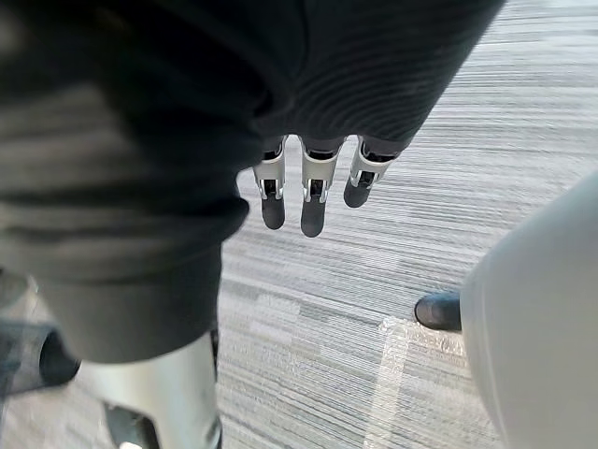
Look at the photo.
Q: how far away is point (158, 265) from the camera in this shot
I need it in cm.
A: 5.4
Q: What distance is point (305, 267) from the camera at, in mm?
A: 604
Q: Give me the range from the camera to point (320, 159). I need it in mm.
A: 127
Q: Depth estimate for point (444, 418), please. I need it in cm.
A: 43.6
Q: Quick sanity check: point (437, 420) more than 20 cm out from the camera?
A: Yes.
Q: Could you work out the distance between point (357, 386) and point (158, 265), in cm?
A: 53.7
